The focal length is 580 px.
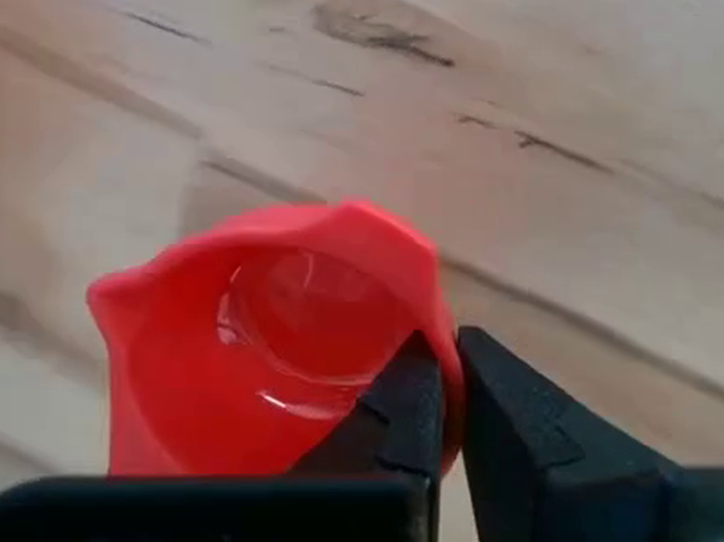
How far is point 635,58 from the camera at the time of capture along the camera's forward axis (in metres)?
0.11

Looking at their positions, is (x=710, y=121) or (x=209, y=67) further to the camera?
(x=209, y=67)

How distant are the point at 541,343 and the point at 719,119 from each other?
0.203 feet

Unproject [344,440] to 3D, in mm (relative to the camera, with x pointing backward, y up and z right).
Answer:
(-66, -19, -2)

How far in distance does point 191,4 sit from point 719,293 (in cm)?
13.2

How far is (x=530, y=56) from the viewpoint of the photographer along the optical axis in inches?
4.50

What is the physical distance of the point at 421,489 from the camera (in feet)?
0.12

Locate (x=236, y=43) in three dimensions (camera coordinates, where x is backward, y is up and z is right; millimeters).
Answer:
(-128, 50, -28)

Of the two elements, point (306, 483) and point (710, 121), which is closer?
point (306, 483)

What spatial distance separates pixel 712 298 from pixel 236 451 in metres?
0.11

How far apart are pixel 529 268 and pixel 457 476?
0.216 ft

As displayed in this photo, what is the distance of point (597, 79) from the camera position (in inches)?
4.44

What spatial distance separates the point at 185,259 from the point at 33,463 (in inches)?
5.49

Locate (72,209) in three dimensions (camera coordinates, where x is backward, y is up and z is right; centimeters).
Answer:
(-15.7, 1.6, -7.6)

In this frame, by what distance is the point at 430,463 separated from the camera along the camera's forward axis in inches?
2.37

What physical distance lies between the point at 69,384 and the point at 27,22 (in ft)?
0.34

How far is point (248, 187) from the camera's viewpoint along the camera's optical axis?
0.14 metres

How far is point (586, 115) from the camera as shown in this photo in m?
0.12

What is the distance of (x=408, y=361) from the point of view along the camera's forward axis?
0.293ft

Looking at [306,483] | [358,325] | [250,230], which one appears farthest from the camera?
[358,325]

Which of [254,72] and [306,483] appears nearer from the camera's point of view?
[306,483]

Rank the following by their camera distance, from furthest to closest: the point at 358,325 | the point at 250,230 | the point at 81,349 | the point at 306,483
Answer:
the point at 81,349 > the point at 358,325 > the point at 250,230 > the point at 306,483

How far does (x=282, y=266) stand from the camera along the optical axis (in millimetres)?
122
